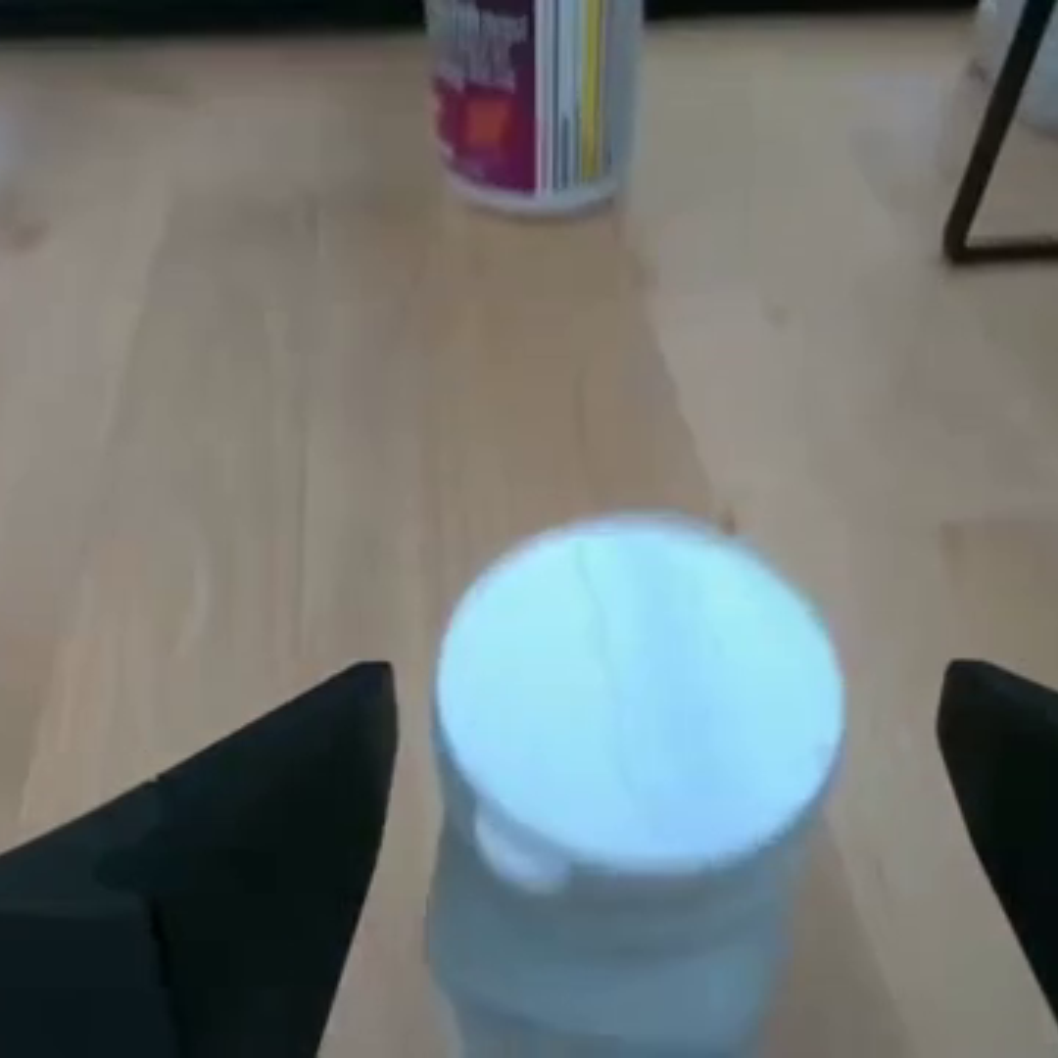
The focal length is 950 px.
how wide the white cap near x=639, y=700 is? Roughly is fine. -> ~4 cm
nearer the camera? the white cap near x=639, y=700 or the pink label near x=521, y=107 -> The white cap
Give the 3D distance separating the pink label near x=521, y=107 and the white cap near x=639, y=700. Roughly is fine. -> ~23 cm
